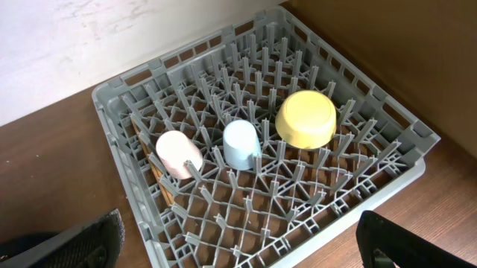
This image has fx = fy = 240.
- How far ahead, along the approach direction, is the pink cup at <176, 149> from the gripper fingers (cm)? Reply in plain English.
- Along where the gripper points, the separation between its tips and the pink cup at <176, 149> is 29.5 centimetres.
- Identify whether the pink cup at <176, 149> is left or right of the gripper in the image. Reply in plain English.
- To reach the pink cup at <176, 149>, the hand has to go left.
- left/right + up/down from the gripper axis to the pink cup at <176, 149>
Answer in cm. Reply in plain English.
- The sideways and vertical offset from the gripper's axis to the pink cup at <176, 149> is 10.5 centimetres to the left and 12.6 centimetres down.
